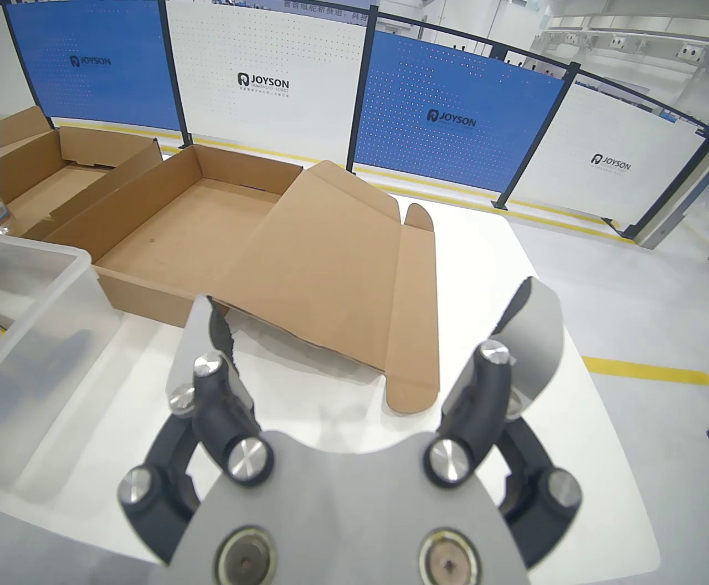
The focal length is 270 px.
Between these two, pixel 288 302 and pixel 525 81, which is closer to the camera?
pixel 288 302

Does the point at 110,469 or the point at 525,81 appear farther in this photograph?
the point at 525,81

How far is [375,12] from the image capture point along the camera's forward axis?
5.470 ft

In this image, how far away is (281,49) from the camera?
72.31 inches

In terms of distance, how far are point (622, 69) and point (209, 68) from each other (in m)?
3.651

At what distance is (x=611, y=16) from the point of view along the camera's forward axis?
210.3 cm

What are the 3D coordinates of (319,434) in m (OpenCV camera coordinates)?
(-0.033, 0.146, 0.249)

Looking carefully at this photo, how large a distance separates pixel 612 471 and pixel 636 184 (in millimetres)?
3164

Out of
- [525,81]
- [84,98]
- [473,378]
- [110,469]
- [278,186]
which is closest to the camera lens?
[473,378]

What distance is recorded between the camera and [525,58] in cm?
188.9

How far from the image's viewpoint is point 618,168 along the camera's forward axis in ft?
6.986

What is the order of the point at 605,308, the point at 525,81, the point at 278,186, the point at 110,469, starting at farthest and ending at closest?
1. the point at 525,81
2. the point at 605,308
3. the point at 278,186
4. the point at 110,469

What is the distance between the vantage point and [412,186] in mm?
2407

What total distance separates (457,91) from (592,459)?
2367 millimetres

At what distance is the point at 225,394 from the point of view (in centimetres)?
7.5

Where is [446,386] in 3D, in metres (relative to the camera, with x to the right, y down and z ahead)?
(0.106, 0.120, 0.300)

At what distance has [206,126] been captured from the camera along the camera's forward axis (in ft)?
7.384

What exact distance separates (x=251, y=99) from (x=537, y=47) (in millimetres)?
2711

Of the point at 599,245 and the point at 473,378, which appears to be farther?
the point at 599,245

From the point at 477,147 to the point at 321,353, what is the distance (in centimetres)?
247.8

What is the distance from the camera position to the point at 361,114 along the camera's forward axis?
2098 mm

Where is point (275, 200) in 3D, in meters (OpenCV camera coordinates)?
(-0.149, -0.153, 0.496)

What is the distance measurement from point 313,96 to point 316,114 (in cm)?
13.1
